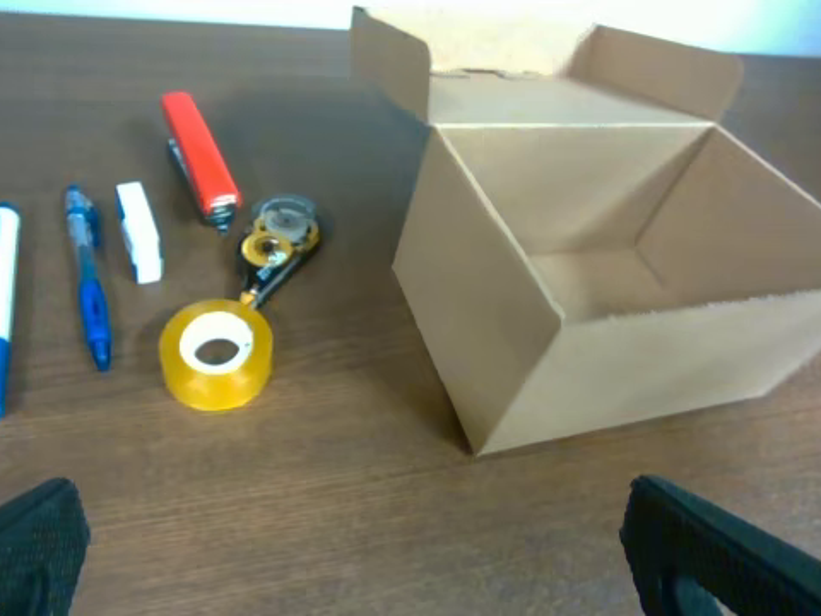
(1) To look directly at the yellow tape roll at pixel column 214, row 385, should a person sharing the camera's viewpoint turn right or left?
Solution: left
(2) If the photo were mistakenly rotated 180 degrees and then flipped top-to-bottom, which side of centre would the yellow tape roll be on, left or right?
Solution: right
